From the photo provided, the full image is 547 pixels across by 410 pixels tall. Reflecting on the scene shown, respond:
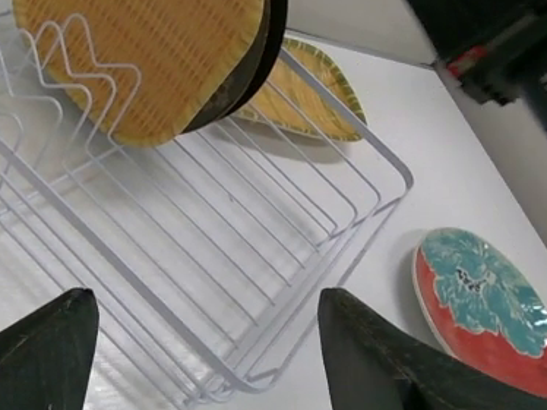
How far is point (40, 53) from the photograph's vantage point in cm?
49.1

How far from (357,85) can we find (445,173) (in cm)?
17.6

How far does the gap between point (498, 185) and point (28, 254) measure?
0.717m

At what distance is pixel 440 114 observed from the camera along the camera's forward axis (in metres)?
0.937

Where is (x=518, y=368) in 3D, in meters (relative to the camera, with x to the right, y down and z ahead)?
(0.264, 0.177, 0.629)

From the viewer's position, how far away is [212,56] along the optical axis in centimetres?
43.0

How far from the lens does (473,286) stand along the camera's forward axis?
67.6cm

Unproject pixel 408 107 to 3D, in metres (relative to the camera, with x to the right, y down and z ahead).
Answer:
(0.203, -0.146, 0.894)

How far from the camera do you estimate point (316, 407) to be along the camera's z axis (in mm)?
472

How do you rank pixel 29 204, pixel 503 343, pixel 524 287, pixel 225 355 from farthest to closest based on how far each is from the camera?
pixel 524 287, pixel 503 343, pixel 225 355, pixel 29 204

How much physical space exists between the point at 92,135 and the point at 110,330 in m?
0.162

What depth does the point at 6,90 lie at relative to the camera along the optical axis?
1.608 feet

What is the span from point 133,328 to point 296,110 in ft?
1.143

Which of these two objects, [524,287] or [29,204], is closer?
[29,204]

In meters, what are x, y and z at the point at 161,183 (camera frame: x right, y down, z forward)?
(-0.104, -0.020, 0.527)

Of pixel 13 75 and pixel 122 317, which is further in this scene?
pixel 13 75

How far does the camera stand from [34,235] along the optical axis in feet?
1.381

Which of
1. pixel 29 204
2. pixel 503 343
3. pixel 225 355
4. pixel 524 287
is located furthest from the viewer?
pixel 524 287

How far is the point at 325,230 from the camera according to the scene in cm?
61.4

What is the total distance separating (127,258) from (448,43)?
11.12 inches

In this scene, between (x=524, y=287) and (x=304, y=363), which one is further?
(x=524, y=287)

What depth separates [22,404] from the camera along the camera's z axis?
0.093 m

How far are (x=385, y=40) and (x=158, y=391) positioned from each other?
758 millimetres
